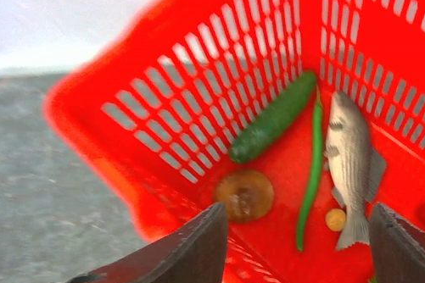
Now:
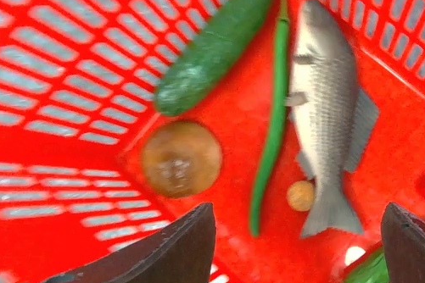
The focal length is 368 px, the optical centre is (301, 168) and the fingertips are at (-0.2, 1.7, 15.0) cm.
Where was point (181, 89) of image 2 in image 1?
[251, 143]
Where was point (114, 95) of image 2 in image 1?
[203, 147]
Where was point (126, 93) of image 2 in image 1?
[211, 147]
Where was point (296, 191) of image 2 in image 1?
[332, 216]
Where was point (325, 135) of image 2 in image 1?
[351, 176]
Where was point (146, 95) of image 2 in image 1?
[223, 149]
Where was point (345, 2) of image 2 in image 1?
[362, 94]
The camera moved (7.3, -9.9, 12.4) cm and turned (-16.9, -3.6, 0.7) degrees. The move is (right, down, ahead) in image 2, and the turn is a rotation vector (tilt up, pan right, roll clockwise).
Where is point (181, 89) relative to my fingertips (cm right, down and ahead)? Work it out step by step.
Same point in image 1: (251, 143)
Lens distortion: small
With the camera's turn undone = (251, 143) rotated by (16.9, 3.6, -0.7) degrees = (271, 29)
Parallax in x = 271 − 181 = 90 px
Pixels from centre = 271 − 301 = -30 px
Depth = (focal length × move right − pixels from centre × move ahead) ÷ parallax = (368 × 7.3 − (-30) × 12.4) ÷ 90 = (2686.4 − (-372)) ÷ 90 = 3058.4 ÷ 90 = 34.0 cm
Right of the camera = (x − centre x) × depth ÷ focal length = (181 − 301) × 34.0 ÷ 368 = -11.1 cm
Down from the camera = (y − centre y) × depth ÷ focal length = (89 − 168) × 34.0 ÷ 368 = -7.3 cm
Offset = (right, down, depth) − fingertips = (-11.1, -7.3, 34.0) − (-0.2, 1.7, 15.0) = (-10.9, -9.0, 19.0) cm
Between the fingers? no
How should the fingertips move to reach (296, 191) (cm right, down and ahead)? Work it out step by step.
Same point in image 1: (332, 216)
Lens distortion: small
With the camera's turn undone = (332, 216) rotated by (16.9, 3.6, -0.7) degrees = (356, 106)
Parallax in y = 106 − 191 = -85 px
Pixels from centre = 106 − 168 = -62 px
Depth = (focal length × move down − pixels from centre × move ahead) ÷ parallax = (368 × (-9.9) − (-62) × 12.4) ÷ (-85) = (-3643.2 − (-768.8)) ÷ (-85) = -2874.4 ÷ (-85) = 33.8 cm
Right of the camera = (x − centre x) × depth ÷ focal length = (296 − 301) × 33.8 ÷ 368 = -0.5 cm
Down from the camera = (y − centre y) × depth ÷ focal length = (191 − 168) × 33.8 ÷ 368 = 2.1 cm
Offset = (right, down, depth) − fingertips = (-0.5, 2.1, 33.8) − (-0.2, 1.7, 15.0) = (-0.3, 0.4, 18.8) cm
Between the fingers? no
